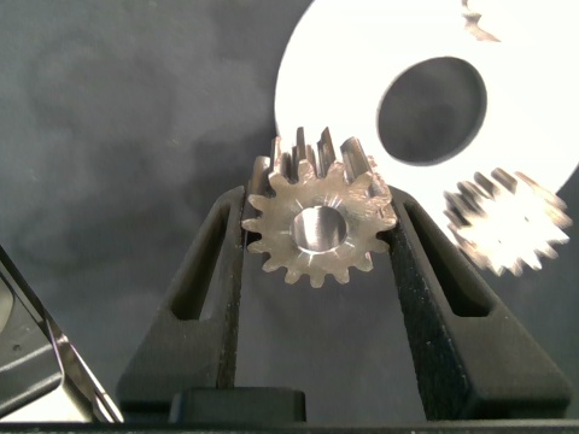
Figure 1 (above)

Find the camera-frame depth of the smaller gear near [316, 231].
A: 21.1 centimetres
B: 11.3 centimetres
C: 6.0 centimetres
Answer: B
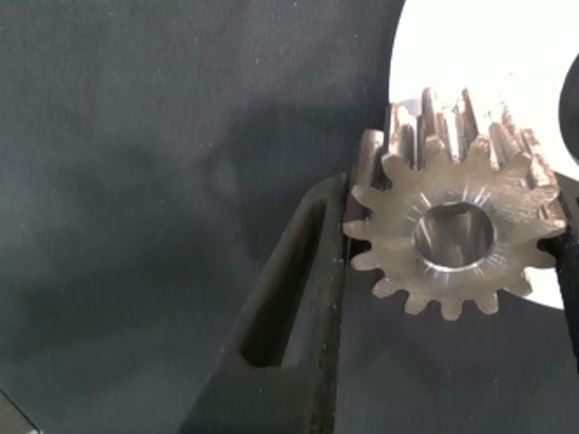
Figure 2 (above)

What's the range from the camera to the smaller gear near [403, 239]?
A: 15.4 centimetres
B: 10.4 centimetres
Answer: B
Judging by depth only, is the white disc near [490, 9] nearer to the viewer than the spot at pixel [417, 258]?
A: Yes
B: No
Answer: B
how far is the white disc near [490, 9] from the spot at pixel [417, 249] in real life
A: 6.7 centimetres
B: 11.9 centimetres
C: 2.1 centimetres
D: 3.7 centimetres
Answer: A
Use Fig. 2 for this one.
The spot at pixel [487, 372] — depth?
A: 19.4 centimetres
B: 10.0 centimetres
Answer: A
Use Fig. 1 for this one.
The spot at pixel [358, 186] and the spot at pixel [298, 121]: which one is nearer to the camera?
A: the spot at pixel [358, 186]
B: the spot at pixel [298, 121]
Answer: A
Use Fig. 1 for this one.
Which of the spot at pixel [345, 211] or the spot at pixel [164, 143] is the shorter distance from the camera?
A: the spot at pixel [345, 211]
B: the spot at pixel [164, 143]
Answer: A
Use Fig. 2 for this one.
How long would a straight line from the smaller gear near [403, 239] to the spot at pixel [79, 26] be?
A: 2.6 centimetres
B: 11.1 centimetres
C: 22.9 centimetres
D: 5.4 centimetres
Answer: B
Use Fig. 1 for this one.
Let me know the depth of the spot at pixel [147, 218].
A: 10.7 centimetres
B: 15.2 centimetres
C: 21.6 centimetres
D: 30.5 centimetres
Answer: C
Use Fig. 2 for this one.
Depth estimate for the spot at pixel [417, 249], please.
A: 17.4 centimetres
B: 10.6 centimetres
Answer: B
